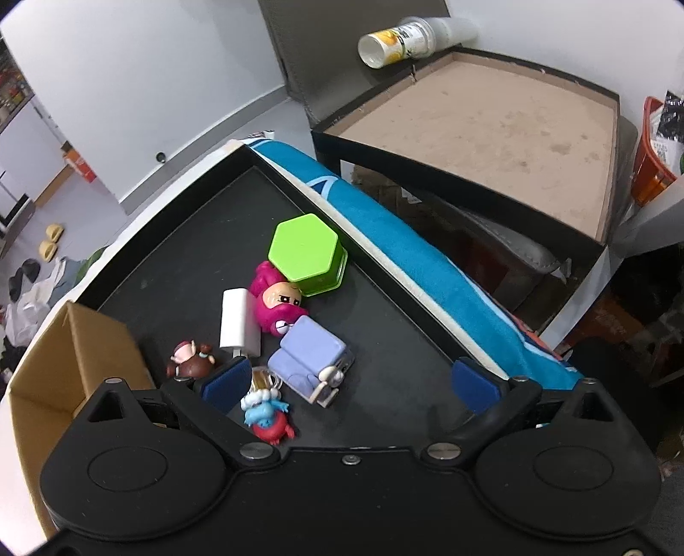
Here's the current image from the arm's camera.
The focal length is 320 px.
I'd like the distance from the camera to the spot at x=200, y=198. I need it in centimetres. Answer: 33.2 centimetres
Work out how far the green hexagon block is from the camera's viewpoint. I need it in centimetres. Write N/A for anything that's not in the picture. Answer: 22.4 centimetres
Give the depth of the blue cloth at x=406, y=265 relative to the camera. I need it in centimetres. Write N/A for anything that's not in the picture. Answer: 25.5 centimetres
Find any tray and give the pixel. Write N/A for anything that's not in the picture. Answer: x=385, y=325
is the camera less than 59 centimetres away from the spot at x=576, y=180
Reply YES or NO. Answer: YES
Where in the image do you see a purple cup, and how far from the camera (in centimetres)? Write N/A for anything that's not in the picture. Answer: N/A
